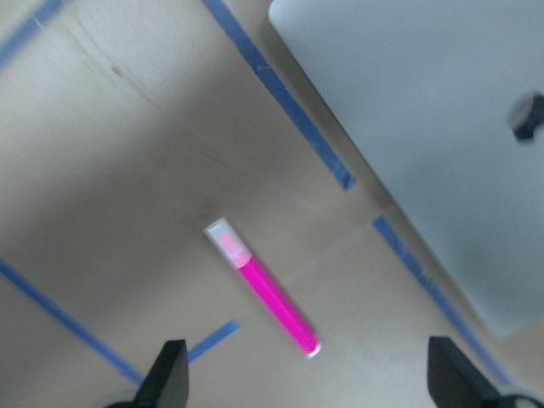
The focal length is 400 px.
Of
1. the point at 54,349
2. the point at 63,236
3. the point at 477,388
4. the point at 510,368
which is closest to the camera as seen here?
the point at 477,388

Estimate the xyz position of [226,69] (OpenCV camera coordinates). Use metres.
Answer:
(-0.030, -0.077, 0.228)

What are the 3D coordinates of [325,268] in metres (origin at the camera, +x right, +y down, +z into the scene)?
(0.033, 0.046, 0.281)

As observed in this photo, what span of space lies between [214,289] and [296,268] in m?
0.06

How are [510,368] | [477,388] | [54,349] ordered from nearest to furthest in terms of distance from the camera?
[477,388]
[54,349]
[510,368]

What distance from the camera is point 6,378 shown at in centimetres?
30.1

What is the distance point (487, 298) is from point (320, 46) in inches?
8.47

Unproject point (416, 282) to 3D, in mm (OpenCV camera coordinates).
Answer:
(99, 58, 287)

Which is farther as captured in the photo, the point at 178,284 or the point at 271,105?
the point at 178,284

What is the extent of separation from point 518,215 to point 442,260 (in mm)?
57

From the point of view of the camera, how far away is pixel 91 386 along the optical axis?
309 millimetres

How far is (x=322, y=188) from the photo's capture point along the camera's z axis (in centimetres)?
25.8

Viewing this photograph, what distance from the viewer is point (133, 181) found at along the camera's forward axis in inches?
9.90

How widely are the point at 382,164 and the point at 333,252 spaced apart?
0.07 meters

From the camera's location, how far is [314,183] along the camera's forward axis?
0.840 feet

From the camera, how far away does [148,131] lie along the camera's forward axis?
0.787 feet

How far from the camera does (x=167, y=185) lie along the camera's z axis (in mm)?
253

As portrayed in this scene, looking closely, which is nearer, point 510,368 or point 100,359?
point 100,359

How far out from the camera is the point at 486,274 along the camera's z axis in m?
0.28

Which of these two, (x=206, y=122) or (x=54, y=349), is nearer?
(x=206, y=122)

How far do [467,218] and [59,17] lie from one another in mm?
274

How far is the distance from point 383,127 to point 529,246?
0.455 ft

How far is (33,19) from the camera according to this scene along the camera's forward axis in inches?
8.48
